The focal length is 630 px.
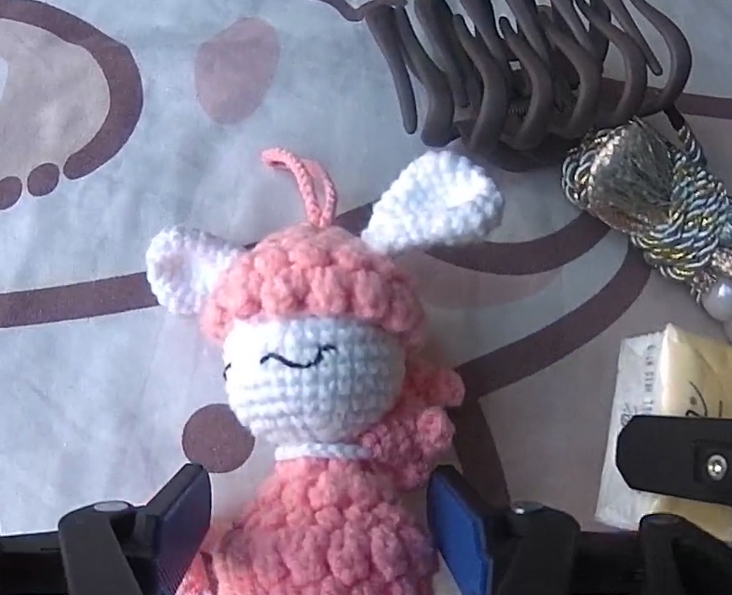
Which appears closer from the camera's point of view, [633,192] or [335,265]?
[335,265]

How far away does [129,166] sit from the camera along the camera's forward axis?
0.635ft

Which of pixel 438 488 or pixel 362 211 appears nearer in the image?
pixel 438 488

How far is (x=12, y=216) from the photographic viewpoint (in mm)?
184

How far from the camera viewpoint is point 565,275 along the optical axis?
0.667 feet

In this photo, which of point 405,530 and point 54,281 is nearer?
point 405,530

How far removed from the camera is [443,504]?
0.128 m

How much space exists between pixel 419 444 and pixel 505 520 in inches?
1.74

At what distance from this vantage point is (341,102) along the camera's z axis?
0.686ft

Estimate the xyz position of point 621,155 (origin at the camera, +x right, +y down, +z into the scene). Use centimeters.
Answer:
(7.4, -4.1, 16.9)

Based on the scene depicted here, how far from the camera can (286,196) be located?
19.7 centimetres

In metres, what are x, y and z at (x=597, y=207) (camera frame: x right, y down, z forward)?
(0.072, -0.028, 0.185)

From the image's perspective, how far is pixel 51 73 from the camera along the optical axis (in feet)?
0.658

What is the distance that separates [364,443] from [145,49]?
0.161 m

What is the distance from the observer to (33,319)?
0.579 ft

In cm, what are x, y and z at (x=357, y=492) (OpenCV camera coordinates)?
(-0.2, 4.2, 13.3)

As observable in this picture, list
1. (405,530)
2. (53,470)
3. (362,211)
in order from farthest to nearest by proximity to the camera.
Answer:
(362,211) → (53,470) → (405,530)

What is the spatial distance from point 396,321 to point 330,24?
13.2cm

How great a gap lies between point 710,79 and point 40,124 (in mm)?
278

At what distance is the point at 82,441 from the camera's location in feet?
0.554

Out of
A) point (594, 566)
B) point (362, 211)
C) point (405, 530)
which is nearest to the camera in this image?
point (594, 566)
